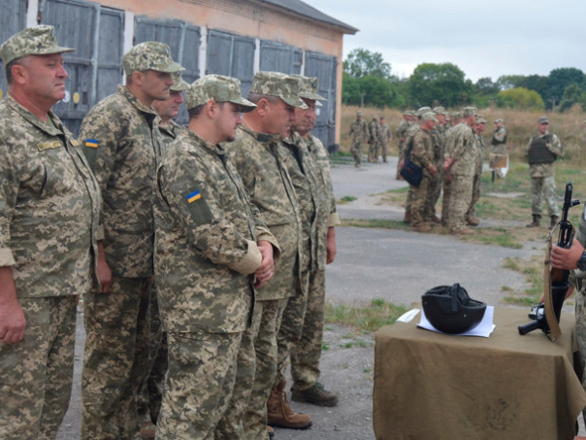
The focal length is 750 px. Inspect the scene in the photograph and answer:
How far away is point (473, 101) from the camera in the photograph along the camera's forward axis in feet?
193

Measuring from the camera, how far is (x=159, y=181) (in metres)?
3.79

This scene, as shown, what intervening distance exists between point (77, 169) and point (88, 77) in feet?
38.7

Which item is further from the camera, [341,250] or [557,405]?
[341,250]

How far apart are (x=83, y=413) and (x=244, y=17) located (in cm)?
1696

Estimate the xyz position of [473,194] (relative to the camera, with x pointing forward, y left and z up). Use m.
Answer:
(14.52, -3.52, 0.49)

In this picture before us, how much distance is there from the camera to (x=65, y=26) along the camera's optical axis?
14.3 m

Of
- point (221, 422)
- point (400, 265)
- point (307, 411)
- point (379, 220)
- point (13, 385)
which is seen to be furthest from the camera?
point (379, 220)

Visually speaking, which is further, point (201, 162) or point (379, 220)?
point (379, 220)

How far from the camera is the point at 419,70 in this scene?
71042mm

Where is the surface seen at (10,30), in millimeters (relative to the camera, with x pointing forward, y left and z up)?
(13321, 4955, 3317)

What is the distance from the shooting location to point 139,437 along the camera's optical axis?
180 inches

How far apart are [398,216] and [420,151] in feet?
7.49

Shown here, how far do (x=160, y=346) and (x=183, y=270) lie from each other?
1370 millimetres

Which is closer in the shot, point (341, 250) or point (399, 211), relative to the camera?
point (341, 250)

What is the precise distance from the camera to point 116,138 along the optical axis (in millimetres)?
4361

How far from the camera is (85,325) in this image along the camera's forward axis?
4500mm

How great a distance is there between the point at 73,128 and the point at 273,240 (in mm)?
11655

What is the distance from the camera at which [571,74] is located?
77155mm

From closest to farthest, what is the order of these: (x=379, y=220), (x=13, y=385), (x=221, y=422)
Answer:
(x=13, y=385)
(x=221, y=422)
(x=379, y=220)

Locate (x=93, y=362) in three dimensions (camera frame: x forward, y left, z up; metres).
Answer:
(4.42, 1.16, -0.83)

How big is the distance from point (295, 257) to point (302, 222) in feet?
1.44

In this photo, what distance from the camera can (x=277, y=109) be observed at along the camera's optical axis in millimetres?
4728
